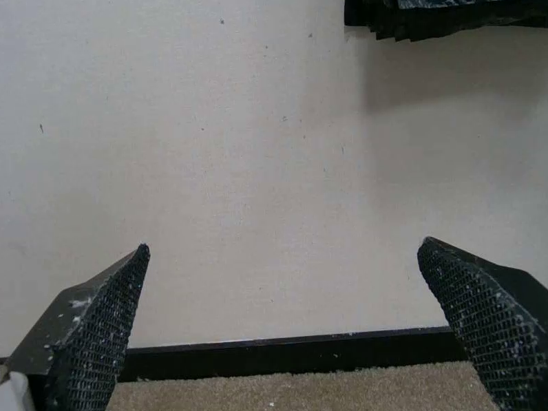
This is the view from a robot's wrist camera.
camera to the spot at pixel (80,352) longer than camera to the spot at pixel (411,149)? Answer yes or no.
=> no
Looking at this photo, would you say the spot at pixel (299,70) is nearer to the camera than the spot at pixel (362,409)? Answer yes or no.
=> yes
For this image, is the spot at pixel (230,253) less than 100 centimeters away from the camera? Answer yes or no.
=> yes
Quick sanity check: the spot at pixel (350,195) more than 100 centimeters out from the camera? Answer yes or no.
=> no
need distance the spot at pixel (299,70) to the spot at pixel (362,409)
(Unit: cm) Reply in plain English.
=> About 44.7 centimeters, straight-line.
